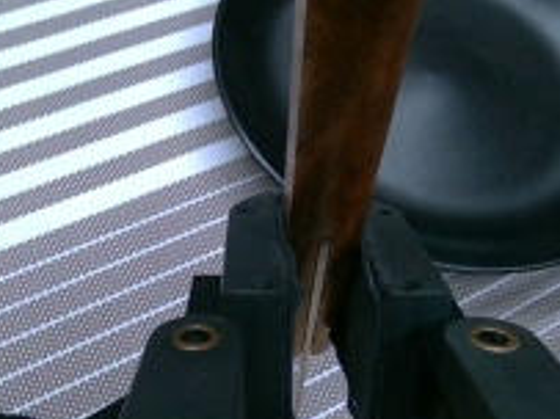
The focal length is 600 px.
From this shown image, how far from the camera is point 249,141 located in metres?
0.24

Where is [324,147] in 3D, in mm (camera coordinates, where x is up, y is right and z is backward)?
(8, 6, -77)

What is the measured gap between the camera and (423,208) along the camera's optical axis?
257 millimetres

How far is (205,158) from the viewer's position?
26.6cm

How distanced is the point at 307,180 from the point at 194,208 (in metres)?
0.18

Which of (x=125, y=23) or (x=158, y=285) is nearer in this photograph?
(x=158, y=285)

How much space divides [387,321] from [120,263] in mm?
178

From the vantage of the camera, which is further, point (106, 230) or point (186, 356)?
point (106, 230)

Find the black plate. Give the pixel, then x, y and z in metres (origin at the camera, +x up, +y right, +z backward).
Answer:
(517,95), at (0.055, 0.114, -0.293)

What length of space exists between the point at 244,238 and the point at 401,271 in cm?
2.4

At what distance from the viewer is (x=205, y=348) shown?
2.74 inches

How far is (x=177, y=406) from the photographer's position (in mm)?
60

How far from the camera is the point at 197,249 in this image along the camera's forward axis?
0.807ft

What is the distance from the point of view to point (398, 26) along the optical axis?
0.06 metres

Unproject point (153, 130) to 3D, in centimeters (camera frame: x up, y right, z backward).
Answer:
(3.6, -5.8, -27.0)

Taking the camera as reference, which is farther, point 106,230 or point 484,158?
point 484,158

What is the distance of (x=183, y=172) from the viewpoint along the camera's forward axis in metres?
0.26

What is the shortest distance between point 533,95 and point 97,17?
21.8 cm

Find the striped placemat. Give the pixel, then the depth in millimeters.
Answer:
(51,164), 257 millimeters
